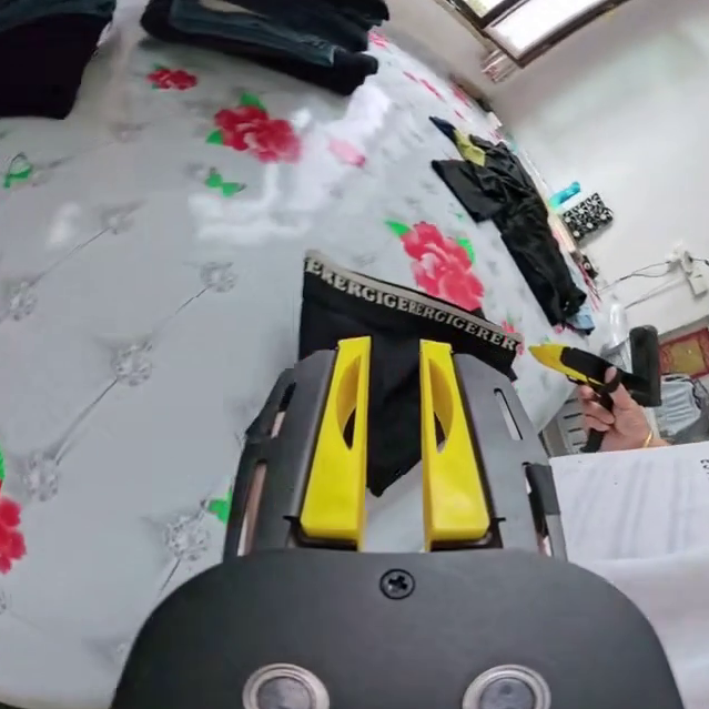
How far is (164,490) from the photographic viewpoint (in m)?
0.22

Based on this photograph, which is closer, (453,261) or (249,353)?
(249,353)

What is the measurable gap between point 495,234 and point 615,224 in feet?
5.39

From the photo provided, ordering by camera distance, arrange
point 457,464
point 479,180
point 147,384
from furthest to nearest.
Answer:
point 479,180, point 147,384, point 457,464

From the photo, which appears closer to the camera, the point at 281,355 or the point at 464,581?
the point at 464,581

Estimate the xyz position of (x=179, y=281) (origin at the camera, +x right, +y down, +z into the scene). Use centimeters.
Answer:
(-17.7, -7.0, 28.4)

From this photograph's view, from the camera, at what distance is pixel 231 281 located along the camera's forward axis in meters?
0.32

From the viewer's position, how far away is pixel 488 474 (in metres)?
0.07

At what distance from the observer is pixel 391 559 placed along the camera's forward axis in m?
0.05

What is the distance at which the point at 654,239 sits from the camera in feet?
4.39

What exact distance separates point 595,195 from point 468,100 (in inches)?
44.81

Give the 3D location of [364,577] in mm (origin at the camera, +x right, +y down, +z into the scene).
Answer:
(0, 41, 49)

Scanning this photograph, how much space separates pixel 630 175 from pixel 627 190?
111 millimetres

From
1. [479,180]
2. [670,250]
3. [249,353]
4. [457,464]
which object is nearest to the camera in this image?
[457,464]

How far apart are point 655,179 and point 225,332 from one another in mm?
2523

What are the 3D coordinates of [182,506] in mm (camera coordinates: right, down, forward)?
(-143, 122, 218)

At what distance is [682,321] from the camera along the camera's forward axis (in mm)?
1295

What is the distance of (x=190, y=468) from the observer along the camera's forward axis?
0.23m

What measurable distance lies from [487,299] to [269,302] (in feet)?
1.56

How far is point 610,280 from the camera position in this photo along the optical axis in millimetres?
1665

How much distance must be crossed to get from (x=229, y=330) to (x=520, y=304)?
2.300 ft

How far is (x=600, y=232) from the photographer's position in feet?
5.35

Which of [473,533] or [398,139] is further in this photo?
[398,139]
